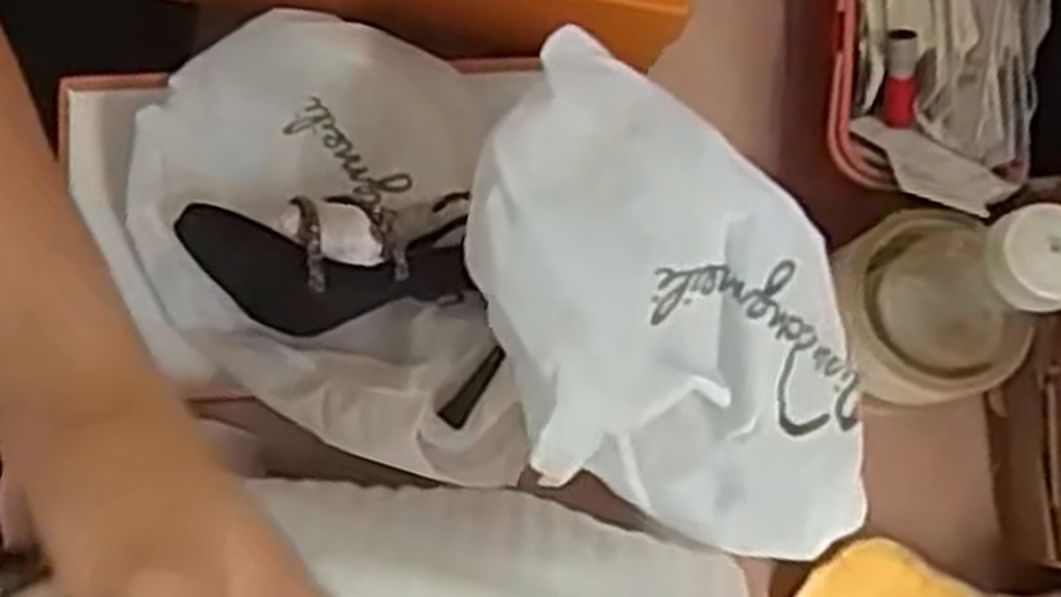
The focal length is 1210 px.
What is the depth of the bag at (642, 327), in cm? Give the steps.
Opposite edges: (571, 25), (744, 557)
True span ≈ 23.6 cm
Span in the image = √((744 − 571)² + (557 − 25)²) = 559 px
Depth = focal length × true span ÷ span in the image = 1210 × 23.6 ÷ 559 = 51.1 cm
